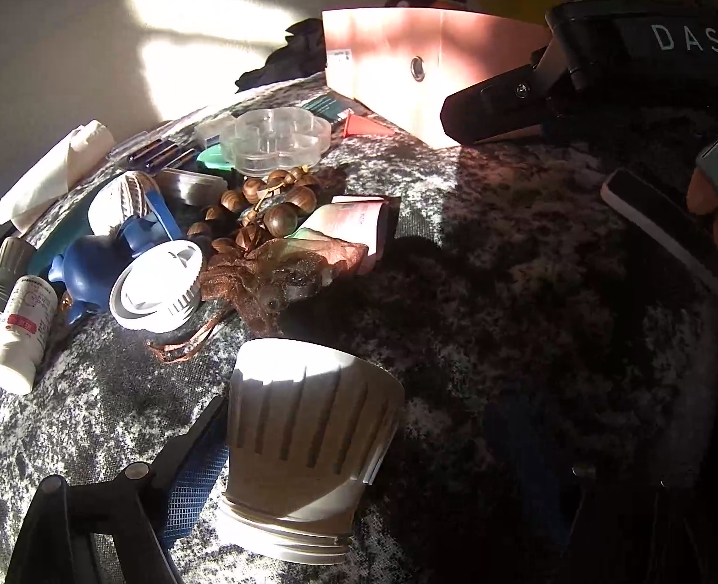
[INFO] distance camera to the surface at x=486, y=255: 17.4 cm
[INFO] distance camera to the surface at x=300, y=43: 51.2 cm
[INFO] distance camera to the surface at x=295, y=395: 8.3 cm
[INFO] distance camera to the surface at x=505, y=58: 20.3 cm
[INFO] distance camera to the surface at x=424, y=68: 20.8 cm
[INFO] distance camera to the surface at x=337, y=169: 23.8 cm
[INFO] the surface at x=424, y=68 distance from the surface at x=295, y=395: 25.6 cm
